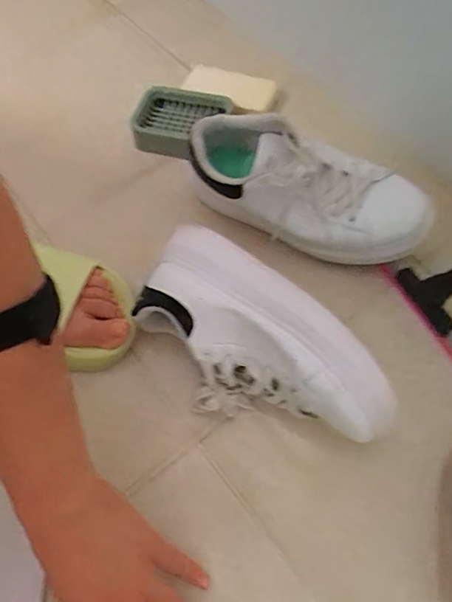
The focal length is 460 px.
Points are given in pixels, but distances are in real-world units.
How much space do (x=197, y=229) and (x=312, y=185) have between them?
0.123 m

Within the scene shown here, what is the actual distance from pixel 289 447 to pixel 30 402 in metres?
0.247

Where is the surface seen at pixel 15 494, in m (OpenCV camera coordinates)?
(-0.133, 0.123, 0.294)

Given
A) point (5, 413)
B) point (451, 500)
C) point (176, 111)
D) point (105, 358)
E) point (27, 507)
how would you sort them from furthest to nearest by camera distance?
point (176, 111)
point (105, 358)
point (451, 500)
point (27, 507)
point (5, 413)

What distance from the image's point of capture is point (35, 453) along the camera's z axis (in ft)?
0.910

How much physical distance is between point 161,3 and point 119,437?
1.940ft

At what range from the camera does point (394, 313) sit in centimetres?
47.8

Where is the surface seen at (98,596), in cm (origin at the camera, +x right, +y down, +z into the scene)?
(-8.8, 20.5, 32.2)

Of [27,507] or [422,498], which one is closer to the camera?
[27,507]

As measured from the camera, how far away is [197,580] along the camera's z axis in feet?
1.246

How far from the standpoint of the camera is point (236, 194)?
46.2 centimetres

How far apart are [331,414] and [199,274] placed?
167 mm

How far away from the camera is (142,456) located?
43.6 cm

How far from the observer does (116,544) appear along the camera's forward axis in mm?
327

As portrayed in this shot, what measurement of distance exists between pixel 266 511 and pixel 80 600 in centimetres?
16.5

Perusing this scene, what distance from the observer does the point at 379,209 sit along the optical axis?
1.471ft

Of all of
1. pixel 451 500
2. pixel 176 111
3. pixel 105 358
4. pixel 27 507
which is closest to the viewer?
pixel 27 507

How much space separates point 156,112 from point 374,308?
36.6 cm

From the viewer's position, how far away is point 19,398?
0.252 meters

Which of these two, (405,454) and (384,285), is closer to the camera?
(405,454)

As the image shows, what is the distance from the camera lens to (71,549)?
310 millimetres

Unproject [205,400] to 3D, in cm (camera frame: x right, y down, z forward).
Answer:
(-1.9, 9.2, 42.4)

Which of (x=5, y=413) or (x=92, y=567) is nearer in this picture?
(x=5, y=413)
